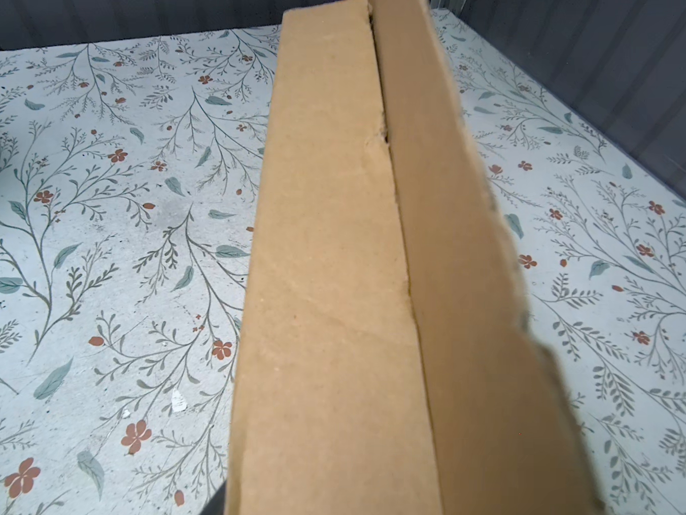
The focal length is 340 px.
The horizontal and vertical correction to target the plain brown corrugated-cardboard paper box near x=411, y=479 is 0.6 inches right and 1.0 inches up.
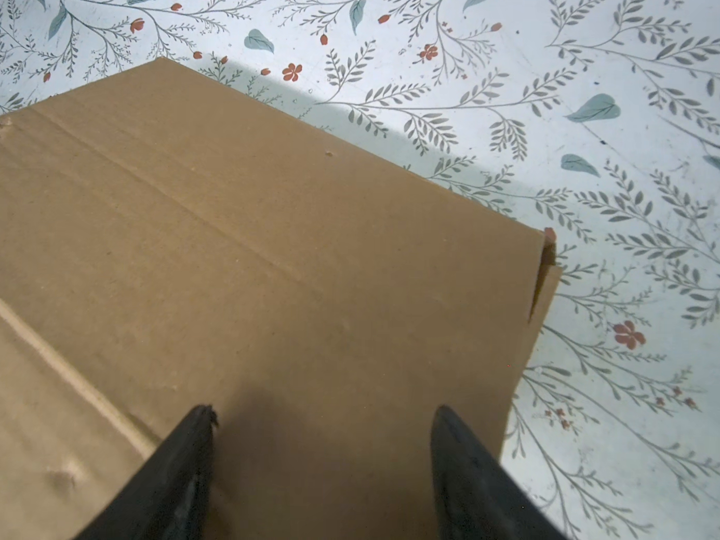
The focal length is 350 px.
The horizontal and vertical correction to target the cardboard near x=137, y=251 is 2.7 inches left and 0.7 inches up.
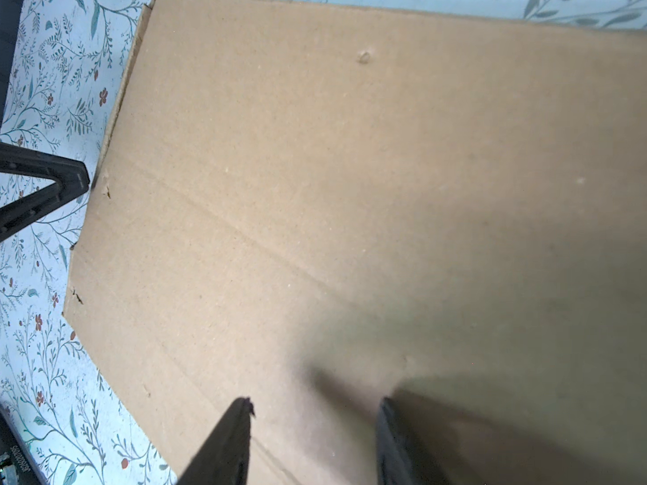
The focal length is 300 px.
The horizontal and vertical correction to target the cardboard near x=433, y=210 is 1.6 inches right and 2.1 inches up.
